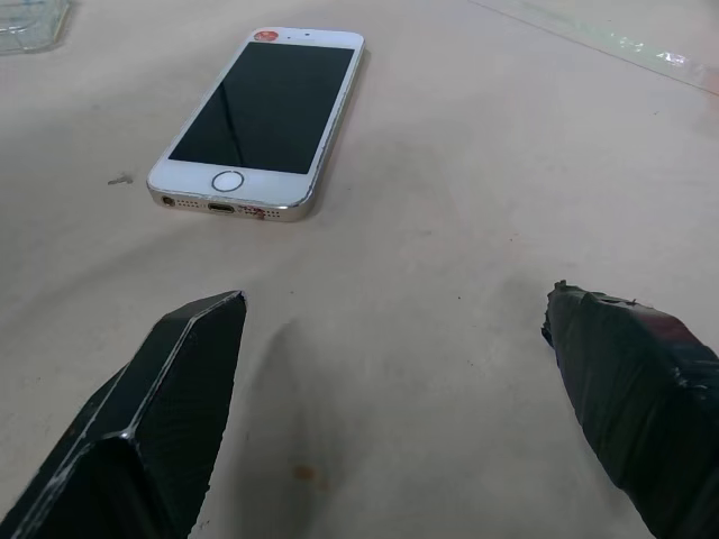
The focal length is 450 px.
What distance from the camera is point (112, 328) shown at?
11.2 cm

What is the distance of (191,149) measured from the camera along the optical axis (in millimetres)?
150

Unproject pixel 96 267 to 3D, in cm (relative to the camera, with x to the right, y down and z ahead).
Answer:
(-7.3, 0.0, 12.5)

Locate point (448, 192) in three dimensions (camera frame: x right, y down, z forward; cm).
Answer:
(3.1, -2.5, 14.4)

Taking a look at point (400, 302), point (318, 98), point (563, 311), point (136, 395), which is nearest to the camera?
point (136, 395)

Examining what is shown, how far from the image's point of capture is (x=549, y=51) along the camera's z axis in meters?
0.20

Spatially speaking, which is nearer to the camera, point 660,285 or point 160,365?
point 160,365

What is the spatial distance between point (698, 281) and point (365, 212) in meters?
0.10

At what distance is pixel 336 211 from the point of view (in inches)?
5.56

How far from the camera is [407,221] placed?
0.449 feet

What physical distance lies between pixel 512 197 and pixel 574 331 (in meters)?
0.07

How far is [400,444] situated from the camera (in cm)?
9.4

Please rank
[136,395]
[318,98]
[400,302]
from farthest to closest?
[318,98] → [400,302] → [136,395]

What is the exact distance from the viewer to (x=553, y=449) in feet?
0.30

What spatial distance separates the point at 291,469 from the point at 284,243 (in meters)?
0.07

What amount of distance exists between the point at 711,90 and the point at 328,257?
0.17 m

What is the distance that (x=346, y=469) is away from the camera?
9.1cm

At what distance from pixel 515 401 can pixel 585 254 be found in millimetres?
52

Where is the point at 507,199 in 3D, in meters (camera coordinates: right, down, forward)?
(0.049, -0.022, 0.141)

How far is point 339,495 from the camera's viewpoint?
8.8 centimetres

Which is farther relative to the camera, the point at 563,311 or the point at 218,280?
the point at 218,280

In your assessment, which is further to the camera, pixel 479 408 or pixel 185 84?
pixel 185 84
